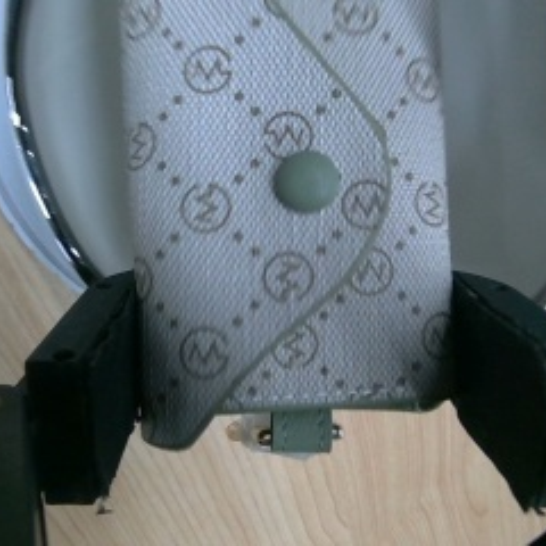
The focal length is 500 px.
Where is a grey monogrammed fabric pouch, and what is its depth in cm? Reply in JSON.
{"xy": [294, 278], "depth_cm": 7.5}
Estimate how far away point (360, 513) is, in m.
0.267
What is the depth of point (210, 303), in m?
0.075
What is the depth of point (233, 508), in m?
0.230
